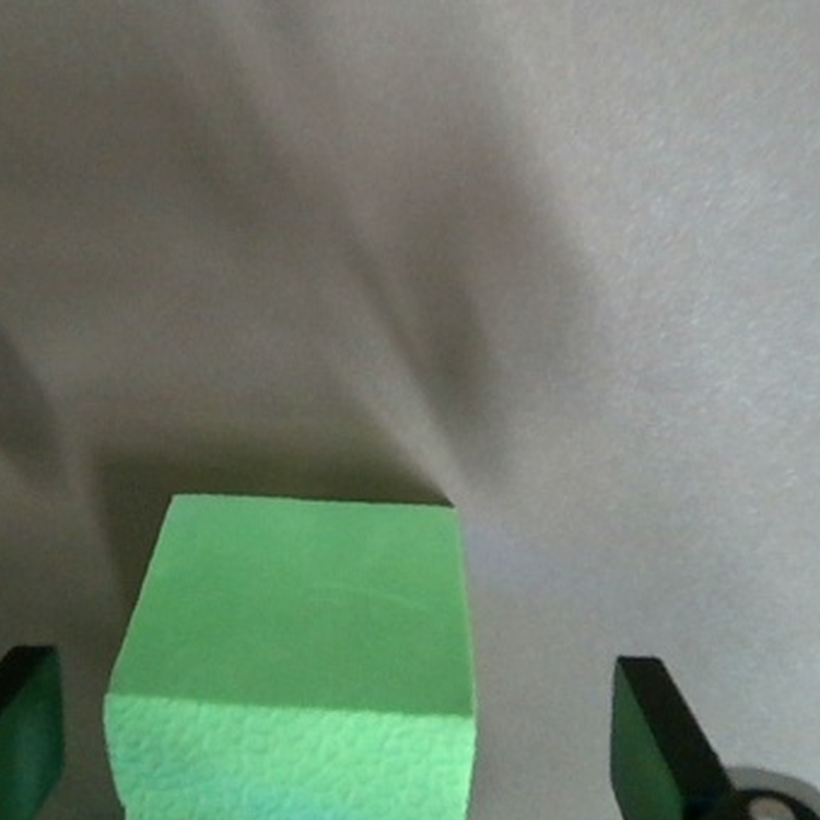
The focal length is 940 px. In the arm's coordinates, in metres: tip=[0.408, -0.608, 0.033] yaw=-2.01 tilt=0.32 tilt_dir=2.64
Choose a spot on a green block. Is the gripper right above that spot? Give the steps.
Green block: pixel (290, 700)
Spot straight below the gripper: (339, 701)
Offset right in the image ≈ -0.005 m
Offset up in the image ≈ 0.020 m
Image right, in the arm's axes = (cos(yaw), sin(yaw)) = (cos(-2.01), sin(-2.01)) = (-0.425, -0.905)
Image up, in the arm's axes = (-sin(yaw), cos(yaw)) = (0.905, -0.425)
Move = offset right × image right + offset up × image up = -0.005 × (-0.425, -0.905) + 0.020 × (0.905, -0.425) = (0.020, -0.004) m
Goal = tip + move = (0.408, -0.608) + (0.020, -0.004) = (0.428, -0.612) m
Length of the move = √(0.020² + (-0.004)²) = 0.02040 m
Lined up (within 0.02 m)? 0.02040 ≥ 0.02, so no
